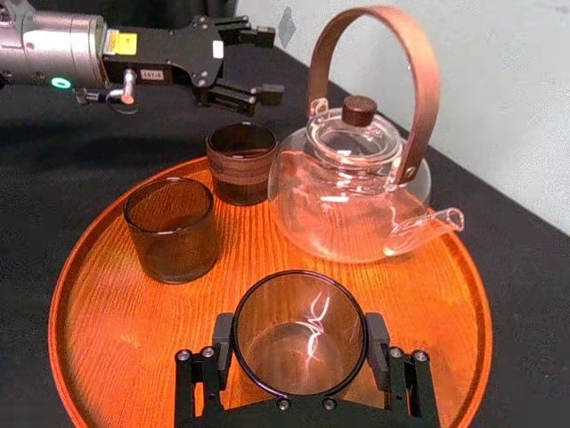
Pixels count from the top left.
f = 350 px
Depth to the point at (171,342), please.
0.245 m.
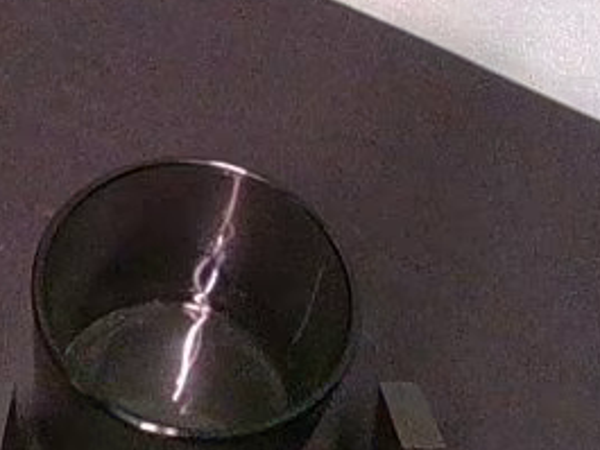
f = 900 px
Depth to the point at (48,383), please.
0.177 m.
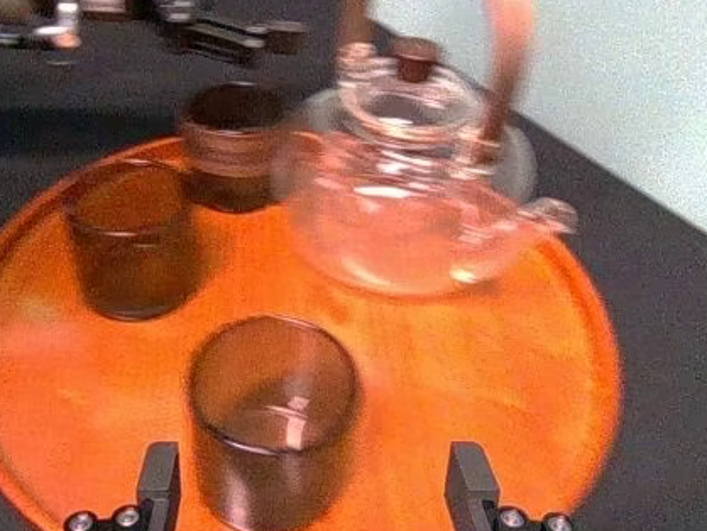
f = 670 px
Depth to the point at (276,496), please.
0.237 m.
